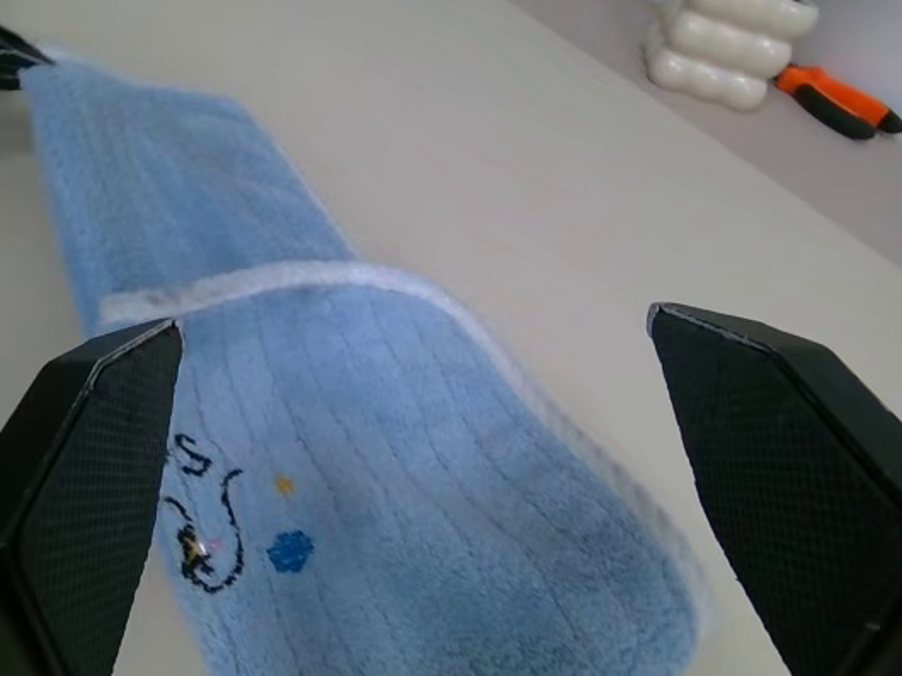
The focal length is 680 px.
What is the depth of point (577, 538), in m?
0.18
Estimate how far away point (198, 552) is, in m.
0.17
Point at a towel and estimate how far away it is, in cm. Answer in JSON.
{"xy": [380, 450], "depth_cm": 19.7}
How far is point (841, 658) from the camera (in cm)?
6.3
